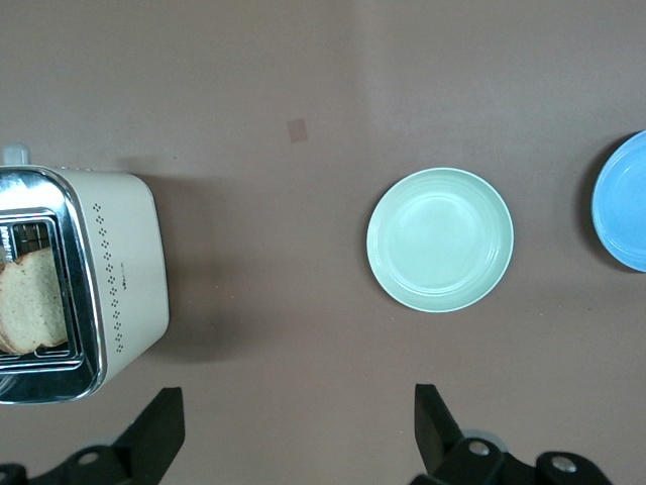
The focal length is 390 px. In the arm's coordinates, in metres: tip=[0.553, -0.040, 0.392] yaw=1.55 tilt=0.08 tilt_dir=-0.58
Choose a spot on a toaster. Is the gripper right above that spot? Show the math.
Toaster: at (95, 217)
Going straight down, the gripper lands at: (331, 245)
Offset right in the picture ≈ -0.242 m
Offset up in the picture ≈ 0.057 m
Picture right, in the arm's axes = (cos(yaw), sin(yaw)) = (cos(1.55), sin(1.55)) = (0.021, 1.000)
Picture up, in the arm's axes = (-sin(yaw), cos(yaw)) = (-1.000, 0.021)
Move = offset right × picture right + offset up × picture up = -0.242 × (0.021, 1.000) + 0.057 × (-1.000, 0.021) = (-0.062, -0.241) m
New position = tip + move = (0.553, -0.040) + (-0.062, -0.241) = (0.491, -0.281) m
Distance to move = √((-0.062)² + (-0.241)²) = 0.249 m
Lined up (within 0.02 m)? 0.249 ≥ 0.02, so no
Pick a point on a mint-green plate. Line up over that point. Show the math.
Mint-green plate: at (440, 229)
Going straight down, the gripper lands at: (331, 245)
Offset right in the picture ≈ 0.153 m
Offset up in the picture ≈ 0.022 m
Picture right, in the arm's axes = (cos(yaw), sin(yaw)) = (cos(1.55), sin(1.55)) = (0.021, 1.000)
Picture up, in the arm's axes = (-sin(yaw), cos(yaw)) = (-1.000, 0.021)
Move = offset right × picture right + offset up × picture up = 0.153 × (0.021, 1.000) + 0.022 × (-1.000, 0.021) = (-0.019, 0.153) m
New position = tip + move = (0.553, -0.040) + (-0.019, 0.153) = (0.534, 0.113) m
Distance to move = √((-0.019)² + 0.153²) = 0.154 m
Lined up already (within 0.02 m)? 0.154 ≥ 0.02, so no
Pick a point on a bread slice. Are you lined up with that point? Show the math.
Bread slice: at (32, 317)
Going straight down, the gripper lands at: (331, 245)
Offset right in the picture ≈ -0.294 m
Offset up in the picture ≈ -0.039 m
Picture right, in the arm's axes = (cos(yaw), sin(yaw)) = (cos(1.55), sin(1.55)) = (0.021, 1.000)
Picture up, in the arm's axes = (-sin(yaw), cos(yaw)) = (-1.000, 0.021)
Move = offset right × picture right + offset up × picture up = -0.294 × (0.021, 1.000) + (-0.039) × (-1.000, 0.021) = (0.033, -0.295) m
New position = tip + move = (0.553, -0.040) + (0.033, -0.295) = (0.586, -0.335) m
Distance to move = √(0.033² + (-0.295)²) = 0.297 m
Lined up (within 0.02 m)? 0.297 ≥ 0.02, so no
